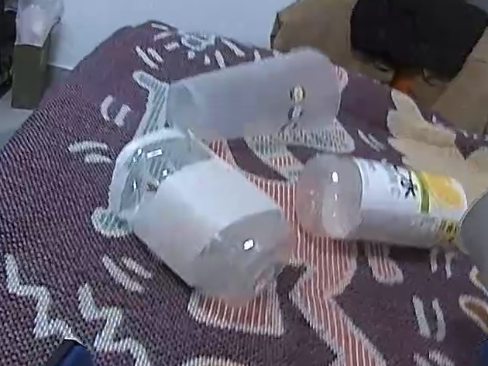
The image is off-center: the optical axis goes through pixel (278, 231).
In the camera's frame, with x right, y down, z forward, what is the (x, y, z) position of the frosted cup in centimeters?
[-2.5, -10.0, 41.1]
